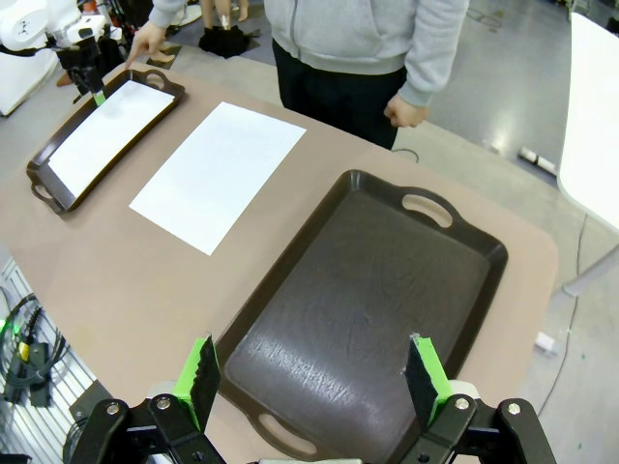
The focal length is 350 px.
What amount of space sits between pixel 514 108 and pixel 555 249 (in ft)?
6.172

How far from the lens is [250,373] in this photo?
1.453ft

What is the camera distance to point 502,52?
219.7 centimetres

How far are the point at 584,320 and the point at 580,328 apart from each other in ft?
0.156

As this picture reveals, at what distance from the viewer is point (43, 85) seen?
244.0cm

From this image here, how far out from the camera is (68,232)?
580 millimetres

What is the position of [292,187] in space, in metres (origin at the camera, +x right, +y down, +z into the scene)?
(-0.029, -0.088, 0.578)

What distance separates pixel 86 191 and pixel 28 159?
346 millimetres

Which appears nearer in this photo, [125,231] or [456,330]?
[456,330]

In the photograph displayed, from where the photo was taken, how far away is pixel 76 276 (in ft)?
1.757

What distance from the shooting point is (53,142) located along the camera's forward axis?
2.258 feet

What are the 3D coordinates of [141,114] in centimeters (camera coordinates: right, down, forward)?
(-38.7, -28.8, 70.7)

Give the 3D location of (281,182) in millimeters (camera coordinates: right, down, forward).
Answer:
(-47, -97, 584)

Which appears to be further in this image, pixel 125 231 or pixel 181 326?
pixel 125 231

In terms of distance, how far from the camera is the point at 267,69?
2180 millimetres

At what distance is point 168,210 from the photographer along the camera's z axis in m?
0.578

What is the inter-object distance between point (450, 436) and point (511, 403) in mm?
24

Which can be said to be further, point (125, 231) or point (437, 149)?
point (437, 149)

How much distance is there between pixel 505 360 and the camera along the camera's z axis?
0.425 metres

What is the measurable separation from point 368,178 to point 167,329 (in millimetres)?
387

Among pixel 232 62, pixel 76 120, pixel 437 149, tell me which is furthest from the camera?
pixel 232 62

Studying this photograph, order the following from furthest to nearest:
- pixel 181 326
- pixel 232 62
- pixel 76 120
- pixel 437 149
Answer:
pixel 232 62 → pixel 437 149 → pixel 76 120 → pixel 181 326

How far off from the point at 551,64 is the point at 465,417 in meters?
3.210
